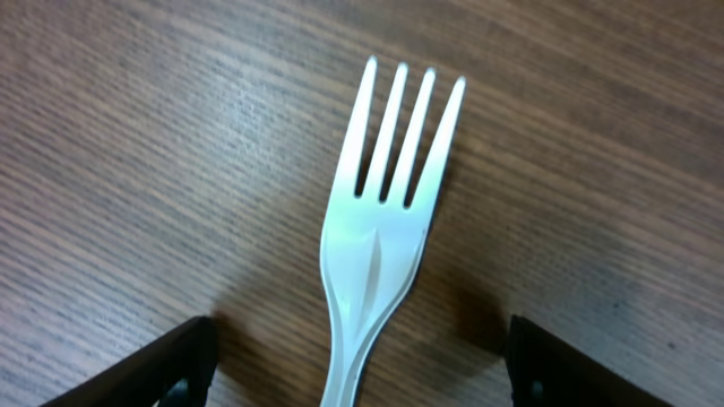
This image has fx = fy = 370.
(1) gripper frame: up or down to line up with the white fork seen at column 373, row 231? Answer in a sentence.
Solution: In gripper coordinates, pointing straight at the white fork seen at column 373, row 231 requires the gripper to move up.
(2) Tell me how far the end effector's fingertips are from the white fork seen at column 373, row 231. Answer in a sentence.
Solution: The separation between the fingertips and the white fork seen at column 373, row 231 measures 1.1 in.
